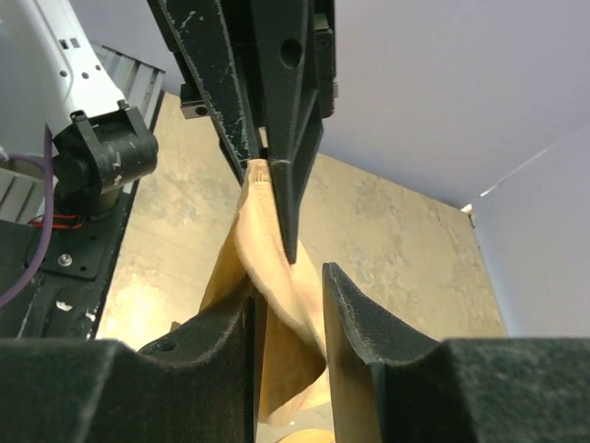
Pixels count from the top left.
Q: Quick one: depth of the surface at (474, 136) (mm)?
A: 793 millimeters
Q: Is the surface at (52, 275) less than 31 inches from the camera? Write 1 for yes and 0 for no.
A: 1
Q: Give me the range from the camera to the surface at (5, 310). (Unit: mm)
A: 382 millimeters
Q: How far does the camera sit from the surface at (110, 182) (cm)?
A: 38 centimeters
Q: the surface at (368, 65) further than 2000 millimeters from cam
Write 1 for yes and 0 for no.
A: 0
